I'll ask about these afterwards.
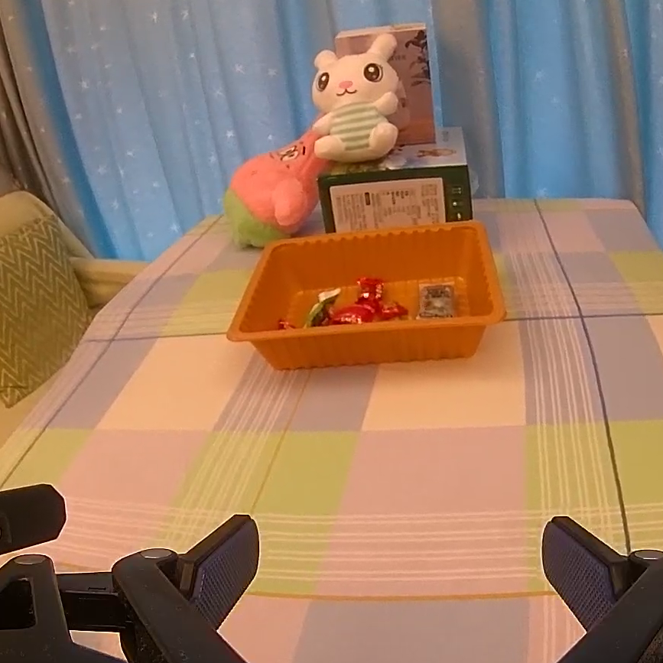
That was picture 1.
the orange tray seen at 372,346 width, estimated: 10.9 inches
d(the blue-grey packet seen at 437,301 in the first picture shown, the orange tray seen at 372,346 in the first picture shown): 4.2 inches
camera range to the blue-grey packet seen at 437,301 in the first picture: 24.7 inches
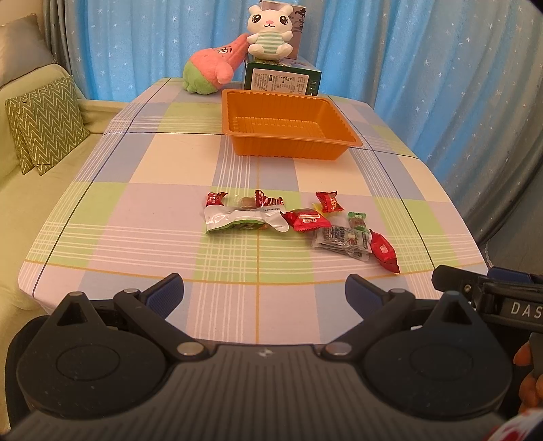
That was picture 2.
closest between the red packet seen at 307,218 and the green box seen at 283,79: the red packet
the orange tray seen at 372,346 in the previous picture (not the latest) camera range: 22.2 inches
